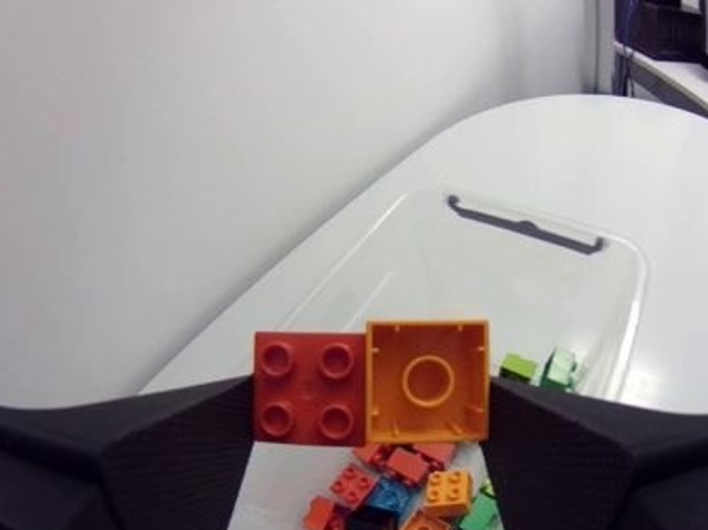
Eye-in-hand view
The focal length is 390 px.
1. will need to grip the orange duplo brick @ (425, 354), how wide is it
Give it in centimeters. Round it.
3cm
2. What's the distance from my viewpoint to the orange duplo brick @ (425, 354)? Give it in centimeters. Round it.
10cm
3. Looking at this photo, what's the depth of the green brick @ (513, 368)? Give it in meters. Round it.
0.32m
